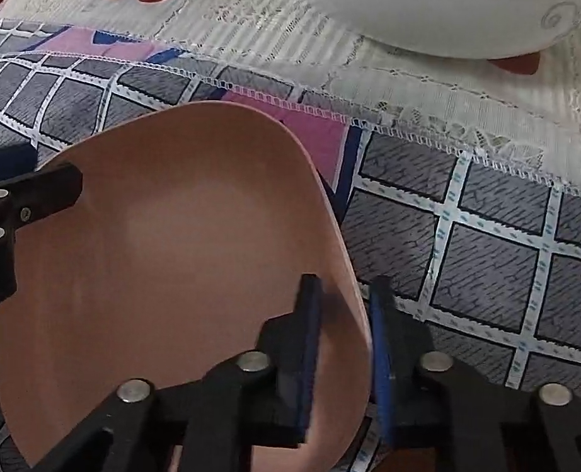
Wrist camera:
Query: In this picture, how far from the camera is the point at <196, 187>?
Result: about 152 millimetres
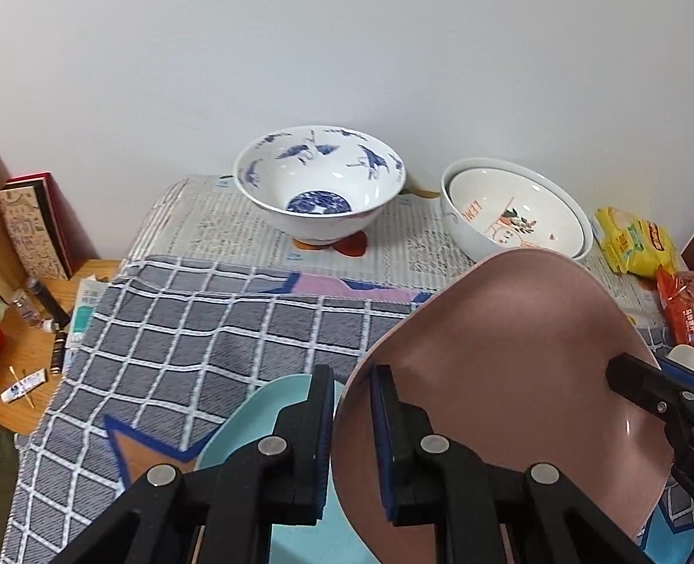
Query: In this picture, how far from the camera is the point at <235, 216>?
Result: about 421 millimetres
